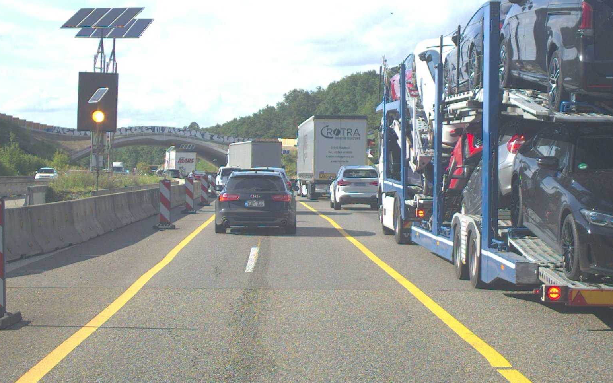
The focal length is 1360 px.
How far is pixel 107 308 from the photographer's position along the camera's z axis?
1449cm

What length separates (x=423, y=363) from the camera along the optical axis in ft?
35.3

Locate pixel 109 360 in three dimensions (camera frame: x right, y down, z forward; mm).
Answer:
(-1543, 1315, 10674)

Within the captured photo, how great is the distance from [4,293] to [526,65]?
717 centimetres

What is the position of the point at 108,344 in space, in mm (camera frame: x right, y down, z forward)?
(-1685, 1295, 11604)

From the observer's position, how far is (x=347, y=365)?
34.5 ft

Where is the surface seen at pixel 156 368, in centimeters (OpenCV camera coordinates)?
(-113, 132, 1024)

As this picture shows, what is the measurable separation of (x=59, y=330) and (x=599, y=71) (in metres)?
5.61

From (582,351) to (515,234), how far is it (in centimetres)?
443

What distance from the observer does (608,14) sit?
1288 centimetres

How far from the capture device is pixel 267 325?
13.2 metres

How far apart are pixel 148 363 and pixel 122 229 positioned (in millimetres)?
20583

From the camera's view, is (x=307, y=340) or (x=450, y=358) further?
(x=307, y=340)

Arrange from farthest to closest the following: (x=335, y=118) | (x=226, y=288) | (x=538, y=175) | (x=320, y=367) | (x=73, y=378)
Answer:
(x=335, y=118) > (x=226, y=288) > (x=538, y=175) > (x=320, y=367) > (x=73, y=378)

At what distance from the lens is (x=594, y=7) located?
42.8ft

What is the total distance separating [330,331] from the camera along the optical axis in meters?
12.7

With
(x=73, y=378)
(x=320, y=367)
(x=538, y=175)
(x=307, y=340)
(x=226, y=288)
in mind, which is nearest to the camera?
(x=73, y=378)

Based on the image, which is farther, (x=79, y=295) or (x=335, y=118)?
(x=335, y=118)

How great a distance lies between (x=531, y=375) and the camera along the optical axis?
10.2 m

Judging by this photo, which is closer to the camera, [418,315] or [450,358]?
[450,358]

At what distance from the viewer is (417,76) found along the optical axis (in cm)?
2594

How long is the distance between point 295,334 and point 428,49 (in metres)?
14.9

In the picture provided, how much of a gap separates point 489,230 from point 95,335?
6.31 meters
